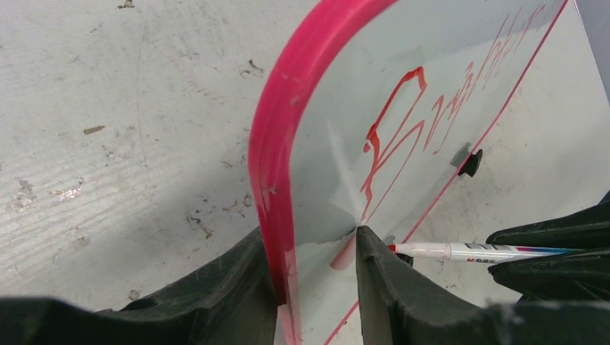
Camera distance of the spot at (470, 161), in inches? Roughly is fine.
16 inches.
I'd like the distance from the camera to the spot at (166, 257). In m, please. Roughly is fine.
0.26 metres.
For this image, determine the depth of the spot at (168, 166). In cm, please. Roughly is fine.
27 centimetres.
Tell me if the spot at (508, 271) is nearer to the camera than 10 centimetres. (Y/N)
N.
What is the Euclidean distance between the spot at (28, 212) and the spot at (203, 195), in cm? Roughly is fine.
10 centimetres.
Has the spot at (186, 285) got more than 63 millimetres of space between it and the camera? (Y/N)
Y.
